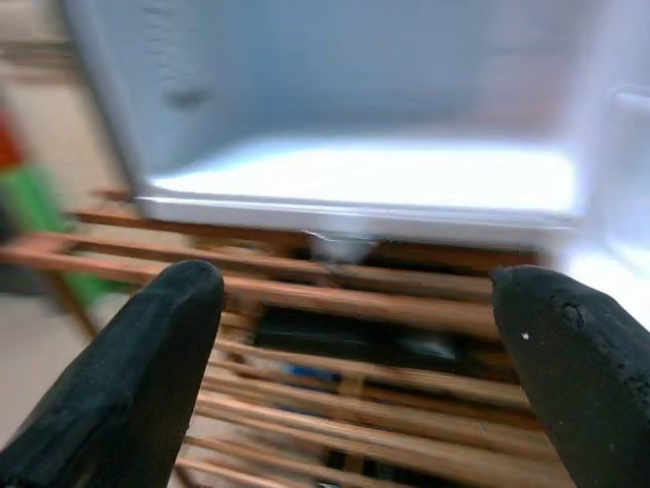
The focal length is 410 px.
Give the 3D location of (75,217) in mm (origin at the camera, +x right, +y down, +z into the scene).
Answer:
(-240, -21, 400)

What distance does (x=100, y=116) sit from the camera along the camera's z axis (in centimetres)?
32.0

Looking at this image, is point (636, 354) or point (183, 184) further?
point (183, 184)

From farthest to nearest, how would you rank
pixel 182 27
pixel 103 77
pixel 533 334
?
pixel 182 27 > pixel 103 77 > pixel 533 334

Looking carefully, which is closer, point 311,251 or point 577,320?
point 577,320

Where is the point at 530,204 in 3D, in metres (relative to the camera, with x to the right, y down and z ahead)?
(0.143, -0.023, 0.281)

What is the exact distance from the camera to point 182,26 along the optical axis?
0.40 m

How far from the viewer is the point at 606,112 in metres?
0.24

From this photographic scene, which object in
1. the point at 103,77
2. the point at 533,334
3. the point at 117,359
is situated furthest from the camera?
the point at 103,77

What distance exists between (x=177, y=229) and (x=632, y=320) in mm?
361

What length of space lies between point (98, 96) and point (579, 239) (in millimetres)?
366

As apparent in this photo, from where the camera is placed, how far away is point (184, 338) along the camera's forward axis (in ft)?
0.25

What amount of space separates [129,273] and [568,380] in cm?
31.8

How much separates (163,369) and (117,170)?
0.33 metres

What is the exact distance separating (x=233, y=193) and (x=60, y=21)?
163mm

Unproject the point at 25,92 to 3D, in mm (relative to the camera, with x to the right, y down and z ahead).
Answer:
(-592, -292, 822)

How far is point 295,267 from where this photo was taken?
0.32m

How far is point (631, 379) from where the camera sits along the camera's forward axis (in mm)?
60

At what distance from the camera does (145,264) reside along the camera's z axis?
1.106 feet

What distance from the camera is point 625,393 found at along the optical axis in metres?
0.06

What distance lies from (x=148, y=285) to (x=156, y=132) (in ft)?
1.09

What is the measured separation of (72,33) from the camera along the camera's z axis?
0.941 feet

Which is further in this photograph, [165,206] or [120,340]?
[165,206]
